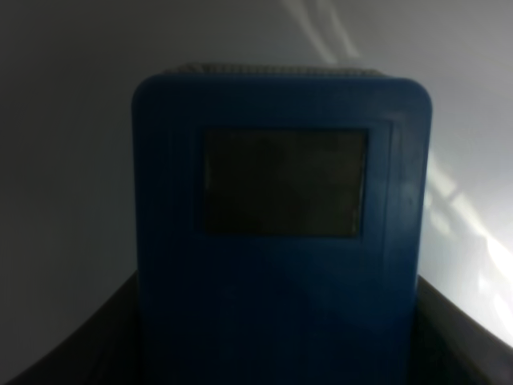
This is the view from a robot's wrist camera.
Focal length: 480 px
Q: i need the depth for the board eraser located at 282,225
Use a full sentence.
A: The photo places the board eraser located at 282,225 at a depth of 9.3 cm.
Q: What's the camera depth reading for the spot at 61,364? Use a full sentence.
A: From where the picture was taken, the spot at 61,364 is about 7.9 cm away.
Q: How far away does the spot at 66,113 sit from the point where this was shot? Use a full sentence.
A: The distance between the lens and the spot at 66,113 is 12.7 cm.
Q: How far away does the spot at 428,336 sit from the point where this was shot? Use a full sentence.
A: The distance between the lens and the spot at 428,336 is 9.3 cm.
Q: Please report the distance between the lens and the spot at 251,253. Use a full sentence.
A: From the lens, the spot at 251,253 is about 9.3 cm away.
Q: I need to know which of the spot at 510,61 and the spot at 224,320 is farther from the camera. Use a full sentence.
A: From the camera's viewpoint, the farther of the spot at 510,61 and the spot at 224,320 is the spot at 510,61.
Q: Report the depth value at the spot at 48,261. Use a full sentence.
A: Looking through the camera, the spot at 48,261 is about 13.4 cm away.
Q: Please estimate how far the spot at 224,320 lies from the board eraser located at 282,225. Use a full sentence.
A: The estimated distance from the board eraser located at 282,225 to the spot at 224,320 is 2.2 cm.
